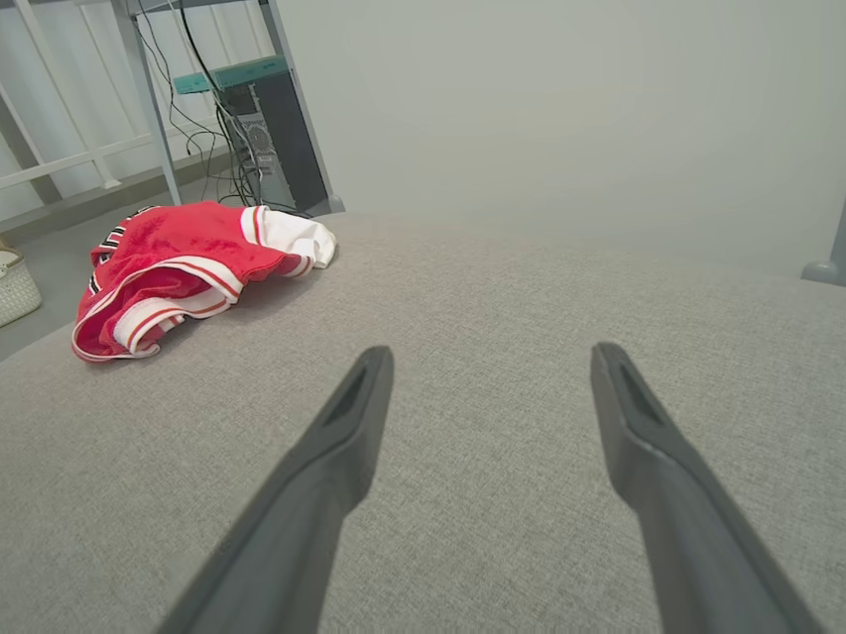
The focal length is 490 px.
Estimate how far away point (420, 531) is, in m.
0.20
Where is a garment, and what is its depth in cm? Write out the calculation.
Location: (182, 254)
Opposite edges: (159, 207), (214, 314)
Apparent size = √((214 - 159)² + (314 - 207)²) = 120 px
True size ≈ 10.0 cm
Distance = focal length · true size / apparent size = 490 · 10.0 / 120 = 40.8 cm
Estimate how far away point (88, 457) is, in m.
0.28
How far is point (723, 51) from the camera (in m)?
0.55
